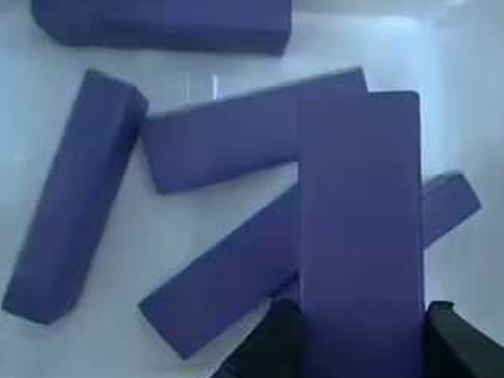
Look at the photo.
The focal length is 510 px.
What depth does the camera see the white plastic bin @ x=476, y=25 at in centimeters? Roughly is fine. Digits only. 17
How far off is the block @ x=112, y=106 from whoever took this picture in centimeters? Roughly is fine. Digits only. 15
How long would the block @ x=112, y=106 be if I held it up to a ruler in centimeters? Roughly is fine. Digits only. 7
